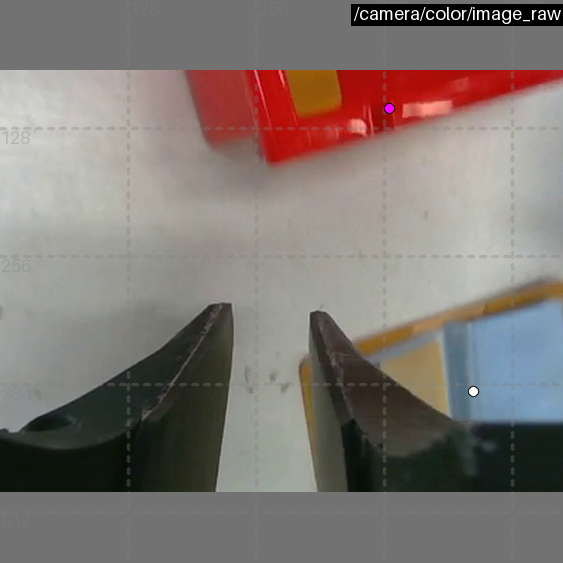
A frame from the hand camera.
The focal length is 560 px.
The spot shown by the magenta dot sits 149 mm from the camera.
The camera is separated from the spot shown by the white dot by 269 mm.
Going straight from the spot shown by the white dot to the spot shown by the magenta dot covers 169 mm.
